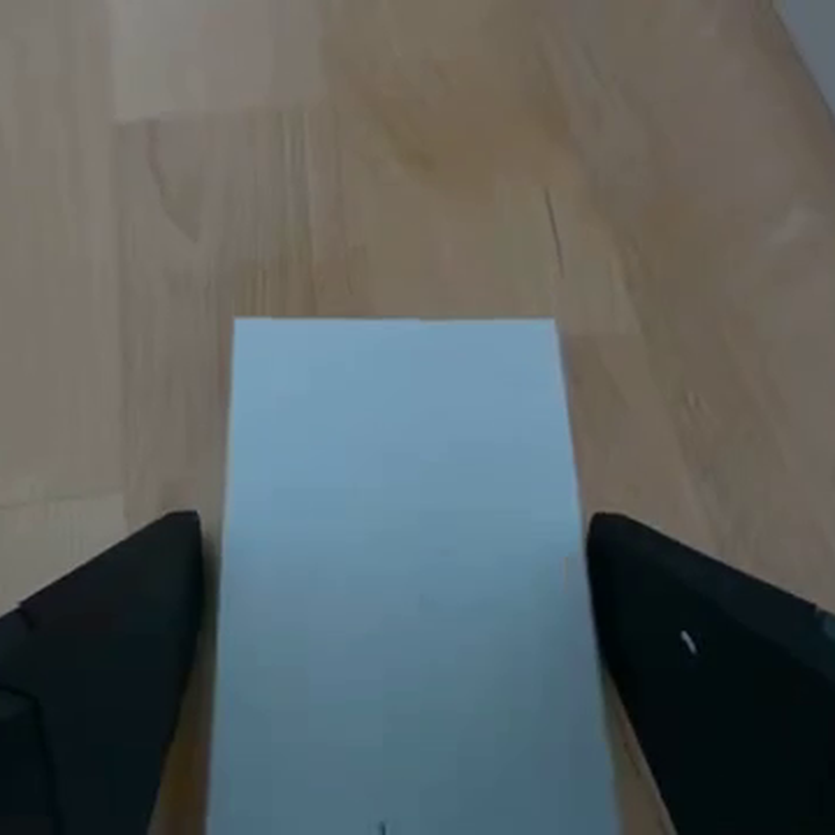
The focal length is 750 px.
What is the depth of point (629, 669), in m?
0.09
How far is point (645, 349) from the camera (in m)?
0.11
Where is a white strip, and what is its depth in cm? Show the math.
Position in the image: (409, 727)
Opposite edges: (223, 577), (583, 577)
Apparent span = 583 − 223 = 360 px
Real span ≈ 4.6 cm
Depth = focal length × real span ÷ apparent span = 750 × 4.6 ÷ 360 = 9.6 cm
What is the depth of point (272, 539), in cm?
9.8
